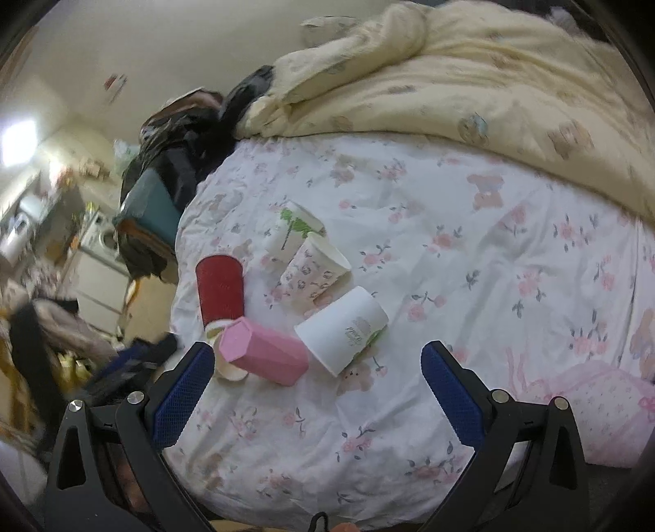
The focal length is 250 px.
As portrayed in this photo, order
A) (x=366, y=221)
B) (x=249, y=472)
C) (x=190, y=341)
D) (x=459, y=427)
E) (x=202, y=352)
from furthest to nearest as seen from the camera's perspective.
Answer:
(x=190, y=341) > (x=366, y=221) > (x=249, y=472) > (x=202, y=352) > (x=459, y=427)

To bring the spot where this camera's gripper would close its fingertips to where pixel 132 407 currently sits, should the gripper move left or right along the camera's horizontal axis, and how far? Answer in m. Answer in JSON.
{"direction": "left", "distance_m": 0.062}

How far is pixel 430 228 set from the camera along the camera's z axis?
0.944 feet

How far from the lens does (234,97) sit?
84.0 centimetres

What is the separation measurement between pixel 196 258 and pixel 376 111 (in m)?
0.491

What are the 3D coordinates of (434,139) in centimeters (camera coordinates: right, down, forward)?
(19.3, -21.8, 34.1)

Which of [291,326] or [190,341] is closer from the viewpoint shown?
[291,326]

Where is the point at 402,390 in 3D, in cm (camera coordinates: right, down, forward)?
(8.2, 11.4, 21.4)

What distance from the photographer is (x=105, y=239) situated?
6.705ft

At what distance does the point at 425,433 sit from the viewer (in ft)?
0.582

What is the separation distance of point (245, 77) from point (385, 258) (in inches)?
62.25

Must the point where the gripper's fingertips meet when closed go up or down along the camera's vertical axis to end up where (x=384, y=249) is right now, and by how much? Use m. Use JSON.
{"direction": "up", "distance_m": 0.066}

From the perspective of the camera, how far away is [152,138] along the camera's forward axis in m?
0.753

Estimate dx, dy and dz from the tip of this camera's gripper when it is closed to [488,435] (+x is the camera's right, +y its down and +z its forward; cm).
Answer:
(4.7, 0.9, -8.2)

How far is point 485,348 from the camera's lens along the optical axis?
7.45 inches

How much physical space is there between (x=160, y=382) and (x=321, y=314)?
0.609ft

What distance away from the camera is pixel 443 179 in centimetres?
30.2

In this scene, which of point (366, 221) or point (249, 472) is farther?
point (366, 221)

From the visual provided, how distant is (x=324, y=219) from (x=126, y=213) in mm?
531

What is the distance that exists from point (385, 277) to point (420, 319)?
0.235 feet

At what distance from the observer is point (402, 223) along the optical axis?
31.7 centimetres

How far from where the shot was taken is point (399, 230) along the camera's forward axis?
31.5cm

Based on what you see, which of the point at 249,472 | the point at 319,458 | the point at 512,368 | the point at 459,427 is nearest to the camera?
the point at 459,427

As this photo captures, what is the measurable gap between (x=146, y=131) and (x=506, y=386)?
1.652 metres

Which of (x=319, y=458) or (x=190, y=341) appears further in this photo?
(x=190, y=341)

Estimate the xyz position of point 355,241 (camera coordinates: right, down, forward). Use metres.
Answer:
(0.053, -0.042, 0.348)

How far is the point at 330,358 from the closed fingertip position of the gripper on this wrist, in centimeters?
10.7
